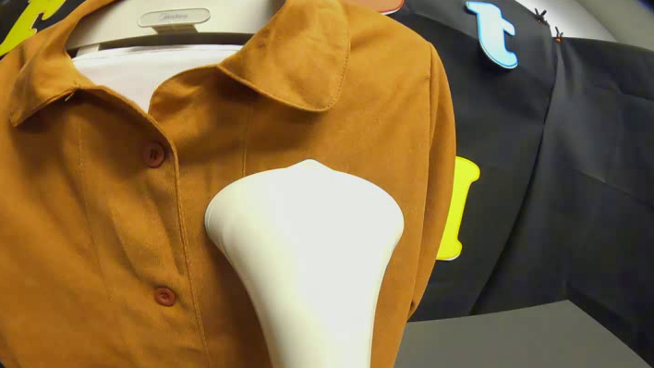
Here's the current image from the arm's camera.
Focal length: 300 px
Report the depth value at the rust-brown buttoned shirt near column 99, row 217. 150 mm
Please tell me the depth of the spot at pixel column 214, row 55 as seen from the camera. 166 mm
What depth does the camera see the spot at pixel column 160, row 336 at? 162 mm
